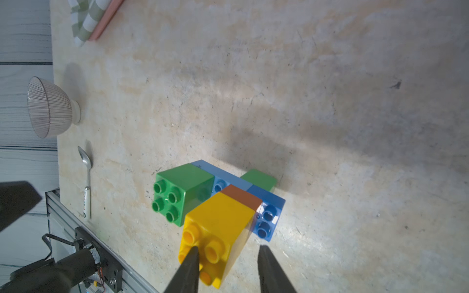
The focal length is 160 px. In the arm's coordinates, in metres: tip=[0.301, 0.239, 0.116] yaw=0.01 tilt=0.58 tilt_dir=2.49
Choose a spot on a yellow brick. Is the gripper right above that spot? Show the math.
Yellow brick: pixel (218, 215)
Where the gripper would land: (232, 249)
Gap right in the picture ≈ -0.008 m
Gap up in the picture ≈ 0.018 m
Picture right, in the arm's axes = (cos(yaw), sin(yaw)) = (cos(0.01), sin(0.01)) = (1.000, 0.010)
Picture up, in the arm's axes = (-sin(yaw), cos(yaw)) = (-0.010, 1.000)
Move = gap right × picture right + gap up × picture up = -0.008 × (1.000, 0.010) + 0.018 × (-0.010, 1.000) = (-0.008, 0.018) m
Target = tip + move = (0.301, 0.239) + (-0.008, 0.018) = (0.293, 0.257) m
Length of the move = √((-0.008)² + 0.018²) = 0.01970 m
Lined up (within 0.02 m)? 0.01970 < 0.02, so yes
